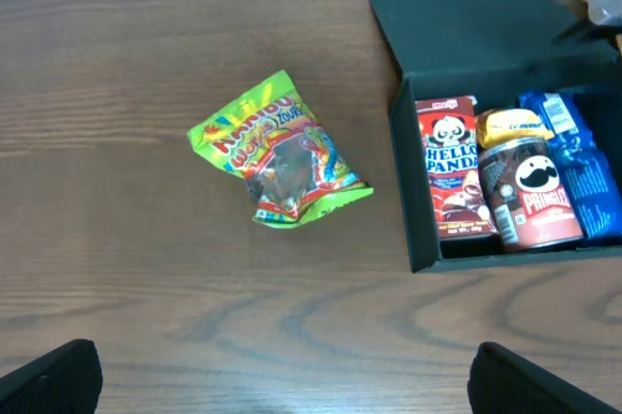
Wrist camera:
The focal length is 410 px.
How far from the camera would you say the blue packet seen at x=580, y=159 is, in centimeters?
Close to 38.2 cm.
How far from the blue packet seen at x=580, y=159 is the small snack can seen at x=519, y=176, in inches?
Around 2.9 in.
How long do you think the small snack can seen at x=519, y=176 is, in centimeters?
It's 10.0 cm long.
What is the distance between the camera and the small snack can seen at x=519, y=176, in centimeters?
36.4 cm, roughly.
